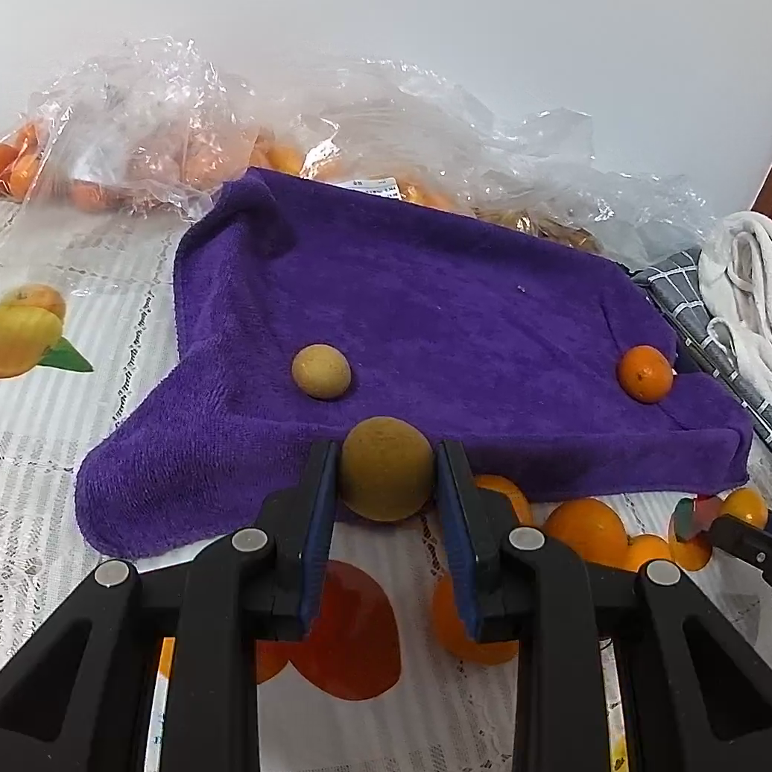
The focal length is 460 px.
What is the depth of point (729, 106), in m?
0.423
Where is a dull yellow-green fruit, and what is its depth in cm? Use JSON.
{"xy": [386, 463], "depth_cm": 11.1}
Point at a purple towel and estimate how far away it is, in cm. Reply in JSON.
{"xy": [486, 334], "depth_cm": 28.2}
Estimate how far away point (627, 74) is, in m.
0.391
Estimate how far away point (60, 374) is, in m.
0.164
